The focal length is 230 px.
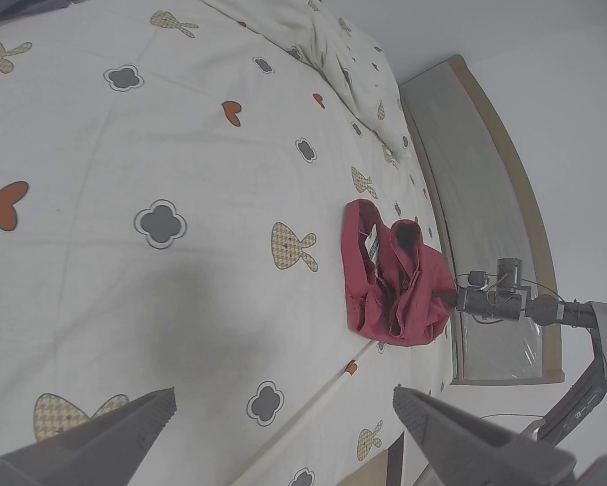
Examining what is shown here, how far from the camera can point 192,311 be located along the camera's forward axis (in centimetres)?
19.0

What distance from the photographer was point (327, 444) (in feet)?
0.814

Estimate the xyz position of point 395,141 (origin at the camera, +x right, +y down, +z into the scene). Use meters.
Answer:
(0.272, -0.303, 0.660)

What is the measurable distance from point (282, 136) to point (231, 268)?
0.231 metres

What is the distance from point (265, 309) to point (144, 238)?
142 millimetres

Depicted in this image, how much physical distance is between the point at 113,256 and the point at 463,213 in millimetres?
1080

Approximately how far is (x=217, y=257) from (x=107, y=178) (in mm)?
130

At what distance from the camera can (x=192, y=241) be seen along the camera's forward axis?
0.210 meters

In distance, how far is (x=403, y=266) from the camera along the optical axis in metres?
0.389

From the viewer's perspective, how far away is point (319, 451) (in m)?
0.237

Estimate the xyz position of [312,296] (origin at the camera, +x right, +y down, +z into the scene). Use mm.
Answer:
(13, 69, 303)

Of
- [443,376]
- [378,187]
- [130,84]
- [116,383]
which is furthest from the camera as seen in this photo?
[443,376]

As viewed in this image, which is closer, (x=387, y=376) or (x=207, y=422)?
(x=207, y=422)

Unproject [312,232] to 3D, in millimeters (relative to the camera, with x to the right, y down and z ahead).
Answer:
(13, -15, 337)

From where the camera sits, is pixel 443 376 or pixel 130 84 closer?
pixel 130 84

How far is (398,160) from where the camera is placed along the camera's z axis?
29.03 inches

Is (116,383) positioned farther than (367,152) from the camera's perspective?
No

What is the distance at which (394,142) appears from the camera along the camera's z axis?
661mm

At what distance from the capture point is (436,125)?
0.997m

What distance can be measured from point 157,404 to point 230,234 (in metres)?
0.193

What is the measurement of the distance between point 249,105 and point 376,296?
358 millimetres

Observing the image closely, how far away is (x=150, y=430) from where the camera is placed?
56 millimetres

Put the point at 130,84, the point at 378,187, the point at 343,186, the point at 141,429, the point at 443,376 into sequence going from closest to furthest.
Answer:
the point at 141,429 < the point at 130,84 < the point at 343,186 < the point at 378,187 < the point at 443,376
